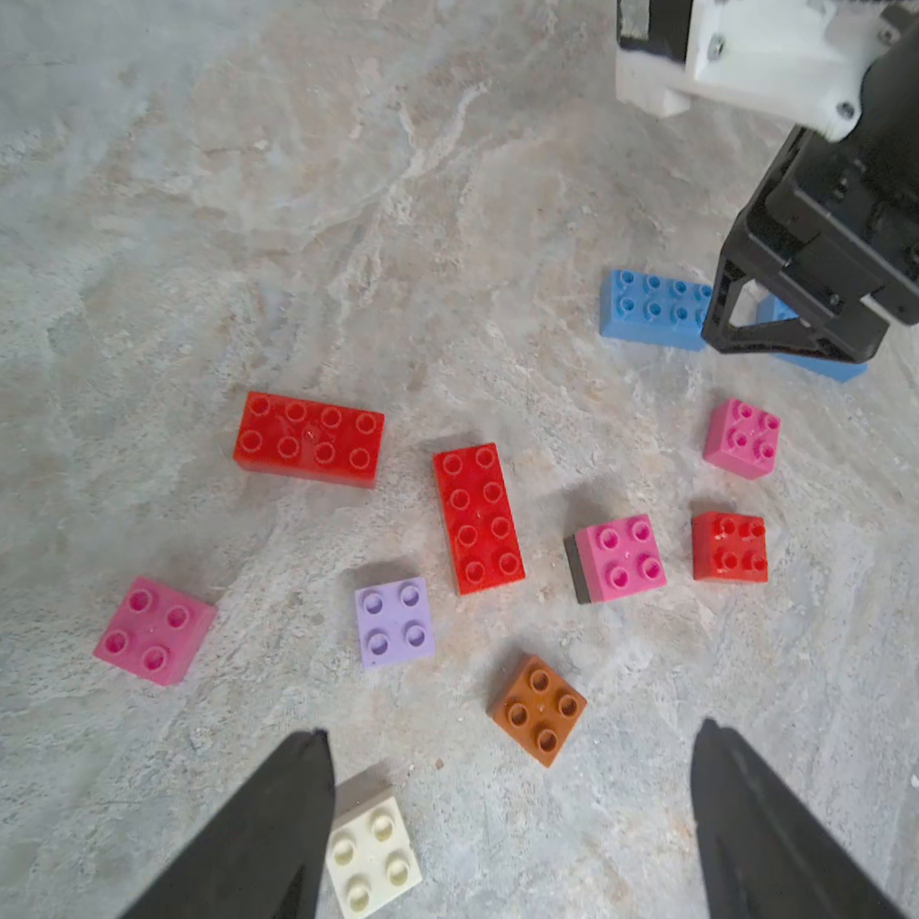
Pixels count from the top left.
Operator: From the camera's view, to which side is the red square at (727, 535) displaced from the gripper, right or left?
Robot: right
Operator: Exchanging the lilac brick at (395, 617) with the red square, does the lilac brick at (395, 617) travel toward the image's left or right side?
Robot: right
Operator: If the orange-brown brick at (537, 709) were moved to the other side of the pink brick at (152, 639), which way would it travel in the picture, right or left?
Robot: left
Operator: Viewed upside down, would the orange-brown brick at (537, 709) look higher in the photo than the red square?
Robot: yes
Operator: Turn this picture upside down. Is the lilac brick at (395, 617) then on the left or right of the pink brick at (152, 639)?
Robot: left
